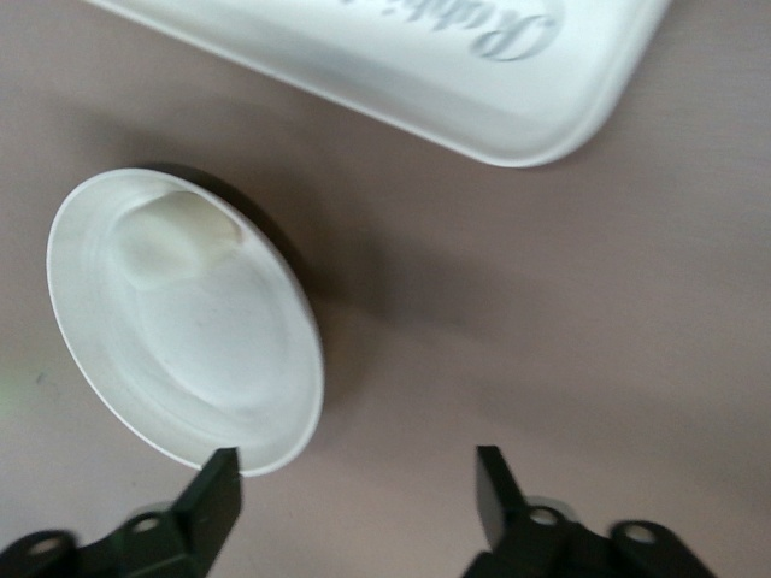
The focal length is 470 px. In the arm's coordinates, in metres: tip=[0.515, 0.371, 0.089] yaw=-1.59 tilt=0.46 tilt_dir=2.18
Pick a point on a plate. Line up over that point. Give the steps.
Plate: pixel (183, 312)
Going straight down, the gripper lands at: (433, 342)
Gap right in the picture ~ -0.163 m
Gap up in the picture ~ -0.006 m, ignoring height (the point only appears above the landing spot because of the viewpoint)
Picture right, in the arm's axes = (cos(yaw), sin(yaw)) = (cos(-1.59), sin(-1.59)) = (-0.019, -1.000)
Picture up, in the arm's axes = (-sin(yaw), cos(yaw)) = (1.000, -0.019)
Move = gap right * picture right + gap up * picture up = -0.163 * (-0.019, -1.000) + (-0.006) * (1.000, -0.019) = (-0.003, 0.163) m
New position = tip + move = (0.515, 0.371) + (-0.003, 0.163) = (0.512, 0.534) m
Length of the move = sqrt((-0.003)**2 + 0.163**2) = 0.163 m
Lined up already (within 0.02 m)? 0.163 >= 0.02, so no
